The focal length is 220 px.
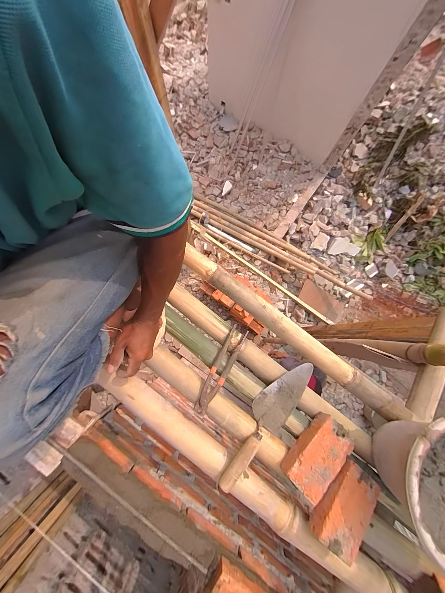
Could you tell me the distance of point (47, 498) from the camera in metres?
1.510

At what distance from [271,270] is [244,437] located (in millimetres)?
2369

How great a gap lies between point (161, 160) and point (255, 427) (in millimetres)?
547

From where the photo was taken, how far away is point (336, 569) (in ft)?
1.555

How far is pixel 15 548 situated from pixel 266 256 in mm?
2930

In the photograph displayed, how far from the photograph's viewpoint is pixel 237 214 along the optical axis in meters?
2.713

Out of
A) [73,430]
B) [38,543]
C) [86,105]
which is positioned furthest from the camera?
[38,543]

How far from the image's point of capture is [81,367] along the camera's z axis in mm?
221

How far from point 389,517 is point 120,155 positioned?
87.8cm

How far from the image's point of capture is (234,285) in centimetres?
58.4

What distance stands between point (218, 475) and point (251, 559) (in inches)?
12.34

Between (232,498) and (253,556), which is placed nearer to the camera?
(253,556)

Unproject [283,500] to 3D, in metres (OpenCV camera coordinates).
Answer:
(0.134, 0.449, 0.500)

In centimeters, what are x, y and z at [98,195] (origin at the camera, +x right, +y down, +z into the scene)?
(-11.4, -9.4, 19.8)

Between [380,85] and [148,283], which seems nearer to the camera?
[148,283]

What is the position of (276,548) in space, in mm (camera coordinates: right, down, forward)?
(158, 747, 675)

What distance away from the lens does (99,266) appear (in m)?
0.256

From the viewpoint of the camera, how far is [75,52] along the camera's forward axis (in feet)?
0.323

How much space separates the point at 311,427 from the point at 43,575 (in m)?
1.926

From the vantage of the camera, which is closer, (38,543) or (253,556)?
(253,556)

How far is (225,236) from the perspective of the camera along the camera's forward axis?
2.635m

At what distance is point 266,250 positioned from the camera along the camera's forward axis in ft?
8.642

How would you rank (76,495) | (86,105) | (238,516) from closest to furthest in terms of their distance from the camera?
1. (86,105)
2. (238,516)
3. (76,495)
